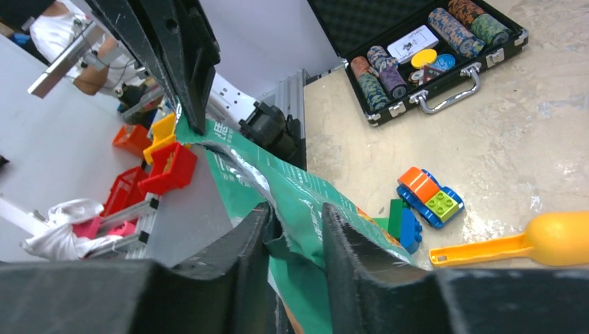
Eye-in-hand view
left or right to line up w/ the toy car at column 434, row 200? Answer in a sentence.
With the gripper as reference, the toy car at column 434, row 200 sits to the right.
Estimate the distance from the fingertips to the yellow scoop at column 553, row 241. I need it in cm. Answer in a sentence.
The distance from the fingertips to the yellow scoop at column 553, row 241 is 34.8 centimetres.
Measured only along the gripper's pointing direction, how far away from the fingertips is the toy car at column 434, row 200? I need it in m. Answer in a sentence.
In the pointing direction, the distance still to close between the jaws and the toy car at column 434, row 200 is 0.185 metres.
